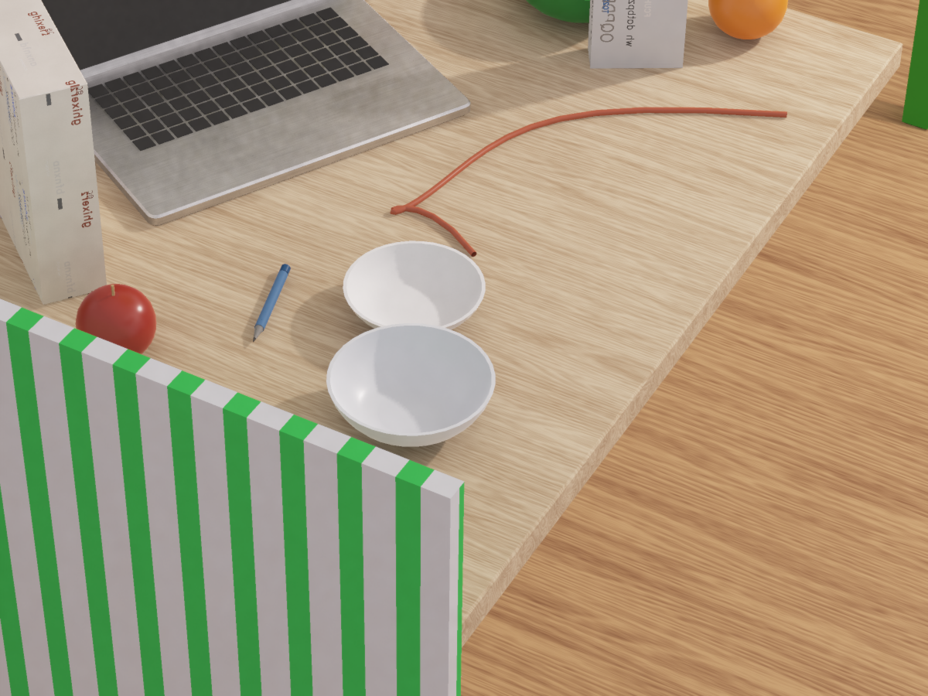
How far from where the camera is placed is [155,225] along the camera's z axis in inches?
94.62

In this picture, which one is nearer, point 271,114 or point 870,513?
point 271,114

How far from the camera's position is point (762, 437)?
341.8 cm

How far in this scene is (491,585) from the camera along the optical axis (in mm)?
2082

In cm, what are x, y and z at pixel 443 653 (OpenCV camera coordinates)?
(-1.5, 22.7, 201.9)

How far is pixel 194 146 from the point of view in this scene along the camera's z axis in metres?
2.475

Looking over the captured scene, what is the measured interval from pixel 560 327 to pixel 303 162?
1.019ft

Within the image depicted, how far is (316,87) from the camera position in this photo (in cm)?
254.5

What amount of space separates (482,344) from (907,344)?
1.385 metres

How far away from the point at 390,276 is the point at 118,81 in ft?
1.248

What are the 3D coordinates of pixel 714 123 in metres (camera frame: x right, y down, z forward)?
(0.234, -0.209, 2.531)

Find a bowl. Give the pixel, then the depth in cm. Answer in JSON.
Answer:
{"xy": [411, 383], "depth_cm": 224.6}

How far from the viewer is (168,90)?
8.328 ft

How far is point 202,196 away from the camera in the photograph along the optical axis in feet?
7.938

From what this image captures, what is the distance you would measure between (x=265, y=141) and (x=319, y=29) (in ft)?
0.608

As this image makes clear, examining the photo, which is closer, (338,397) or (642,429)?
(338,397)

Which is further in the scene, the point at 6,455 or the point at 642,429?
the point at 642,429

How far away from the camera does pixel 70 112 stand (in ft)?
7.245
